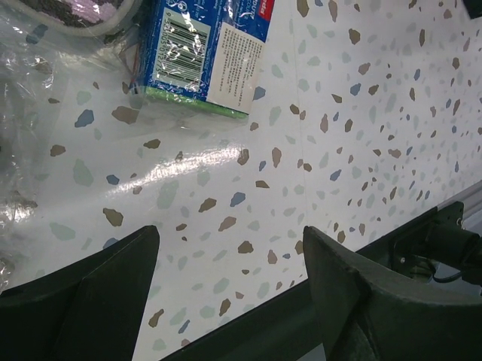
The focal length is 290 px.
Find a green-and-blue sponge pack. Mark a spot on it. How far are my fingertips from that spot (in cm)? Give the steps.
Where the fingertips would meet: at (229, 231), depth ≈ 14.8 cm
Green-and-blue sponge pack: at (207, 53), depth ≈ 17.9 cm
Ahead = object depth - fingertip depth = 17.9 - 14.8 = 3.1 cm
Right of the fingertips ≈ -1.5 cm
Down from the fingertips ≈ -10.4 cm
Straight-line distance = √(ahead² + right² + down²) = √(3.1² + (-1.5)² + (-10.4)²) = 11.0 cm
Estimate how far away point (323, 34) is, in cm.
29.9
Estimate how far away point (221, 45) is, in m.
0.182
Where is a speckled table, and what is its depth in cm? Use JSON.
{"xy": [361, 150], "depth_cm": 37.0}
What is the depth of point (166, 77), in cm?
17.1
